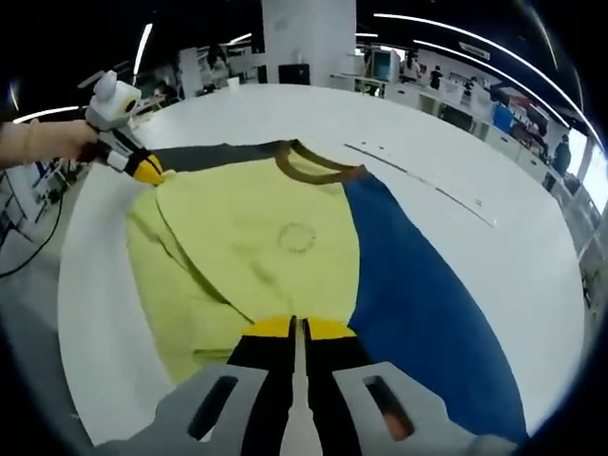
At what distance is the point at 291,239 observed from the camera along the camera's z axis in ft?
0.58

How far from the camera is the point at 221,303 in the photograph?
0.436 feet

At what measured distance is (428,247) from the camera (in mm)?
172

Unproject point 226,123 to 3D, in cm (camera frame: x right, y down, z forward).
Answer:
(-20.0, -28.8, 46.9)

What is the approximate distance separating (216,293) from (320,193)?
0.503 feet

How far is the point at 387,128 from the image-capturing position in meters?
0.41

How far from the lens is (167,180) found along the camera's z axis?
24.1 cm

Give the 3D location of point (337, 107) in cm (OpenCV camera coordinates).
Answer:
(11.5, -36.9, 52.8)

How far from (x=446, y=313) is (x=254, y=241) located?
0.18m

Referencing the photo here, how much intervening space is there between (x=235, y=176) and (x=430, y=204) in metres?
0.26

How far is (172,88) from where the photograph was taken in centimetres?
352.4

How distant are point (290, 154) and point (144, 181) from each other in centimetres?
22.6

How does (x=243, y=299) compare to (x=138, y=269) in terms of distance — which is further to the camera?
(x=138, y=269)

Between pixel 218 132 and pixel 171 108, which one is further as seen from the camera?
pixel 171 108

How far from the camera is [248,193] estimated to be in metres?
0.23

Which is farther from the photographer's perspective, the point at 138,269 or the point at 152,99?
the point at 152,99

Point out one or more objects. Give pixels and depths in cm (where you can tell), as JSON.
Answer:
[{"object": "olive collar", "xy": [309, 166], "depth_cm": 26.8}, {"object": "blue sleeve", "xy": [418, 295], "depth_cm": 13.8}, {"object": "white table", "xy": [532, 218]}]

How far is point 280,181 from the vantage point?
247 mm
